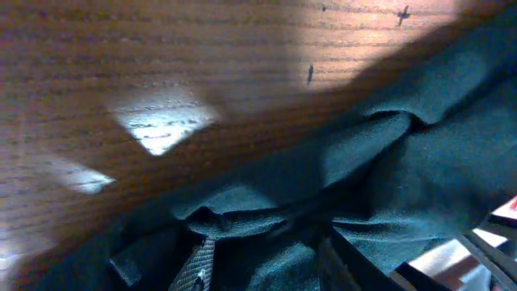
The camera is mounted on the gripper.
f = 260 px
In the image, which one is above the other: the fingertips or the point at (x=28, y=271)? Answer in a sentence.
The fingertips appear above the point at (x=28, y=271) in the image.

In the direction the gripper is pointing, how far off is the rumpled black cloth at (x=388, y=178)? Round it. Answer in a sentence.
The rumpled black cloth at (x=388, y=178) lies ahead of the gripper tips, along the gripper axis, by 2 centimeters.

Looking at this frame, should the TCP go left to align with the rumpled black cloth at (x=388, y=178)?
nope

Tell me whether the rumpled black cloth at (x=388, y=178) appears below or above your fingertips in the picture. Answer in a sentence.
The rumpled black cloth at (x=388, y=178) appears above the fingertips in the picture.

